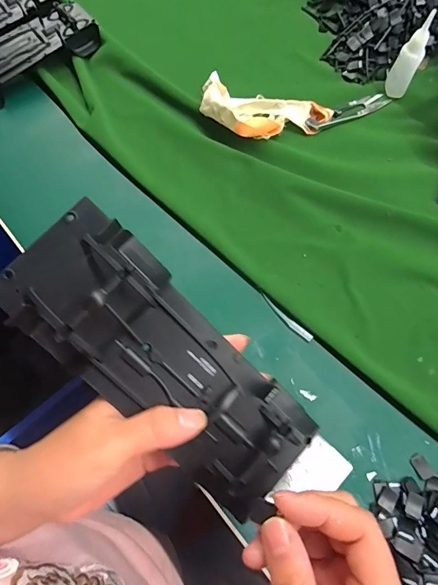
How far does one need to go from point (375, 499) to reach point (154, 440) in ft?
0.61

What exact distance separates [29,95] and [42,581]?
44.9cm

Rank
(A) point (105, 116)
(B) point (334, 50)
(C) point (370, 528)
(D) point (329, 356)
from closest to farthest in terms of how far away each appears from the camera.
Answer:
(C) point (370, 528), (D) point (329, 356), (A) point (105, 116), (B) point (334, 50)

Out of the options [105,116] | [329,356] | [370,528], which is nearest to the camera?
[370,528]

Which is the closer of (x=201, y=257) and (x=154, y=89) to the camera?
(x=201, y=257)

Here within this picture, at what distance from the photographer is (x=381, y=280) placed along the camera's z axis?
1.108 feet

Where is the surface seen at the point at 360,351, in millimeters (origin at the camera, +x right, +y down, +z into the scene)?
(117, 49, 317)

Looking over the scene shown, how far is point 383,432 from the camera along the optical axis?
0.971 ft

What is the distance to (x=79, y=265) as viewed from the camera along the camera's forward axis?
0.20 meters

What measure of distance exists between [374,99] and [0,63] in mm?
419

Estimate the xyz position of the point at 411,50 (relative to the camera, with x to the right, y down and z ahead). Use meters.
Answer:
(0.195, -0.246, 0.380)

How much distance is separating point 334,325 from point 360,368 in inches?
1.59

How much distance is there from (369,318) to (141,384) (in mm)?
212

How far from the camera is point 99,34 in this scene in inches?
16.65

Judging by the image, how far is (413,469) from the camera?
0.29 m

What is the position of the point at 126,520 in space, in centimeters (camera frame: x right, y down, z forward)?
(-9.6, 23.5, 39.3)

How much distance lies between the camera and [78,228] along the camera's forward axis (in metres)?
0.20

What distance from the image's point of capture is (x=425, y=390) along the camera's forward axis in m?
0.30

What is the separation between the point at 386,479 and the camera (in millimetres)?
283

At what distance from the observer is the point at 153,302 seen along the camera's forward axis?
0.20 m

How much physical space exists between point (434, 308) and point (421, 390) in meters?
0.07

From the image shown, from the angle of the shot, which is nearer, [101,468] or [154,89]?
[101,468]

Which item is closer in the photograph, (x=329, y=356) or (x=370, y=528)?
(x=370, y=528)
